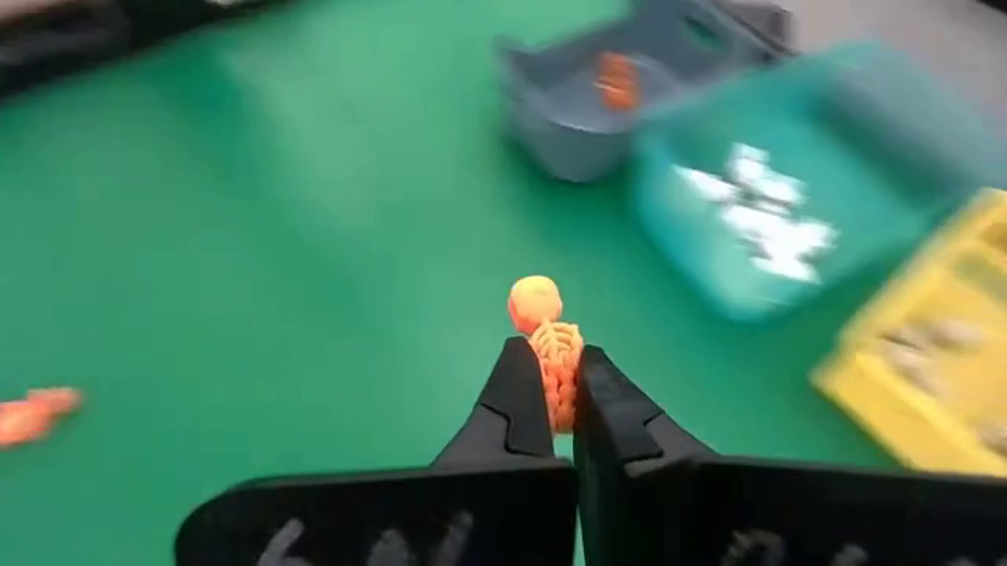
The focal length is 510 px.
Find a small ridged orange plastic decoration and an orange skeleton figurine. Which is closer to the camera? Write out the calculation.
Small ridged orange plastic decoration: pixel (617, 69), depth ≈ 38.8 cm
Orange skeleton figurine: pixel (29, 415), depth ≈ 24.8 cm
Compare the depths: 24.8 < 38.8
Closer to the camera: orange skeleton figurine
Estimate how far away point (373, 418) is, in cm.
27.3
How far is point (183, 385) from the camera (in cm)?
27.1
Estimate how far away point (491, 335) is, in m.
0.299
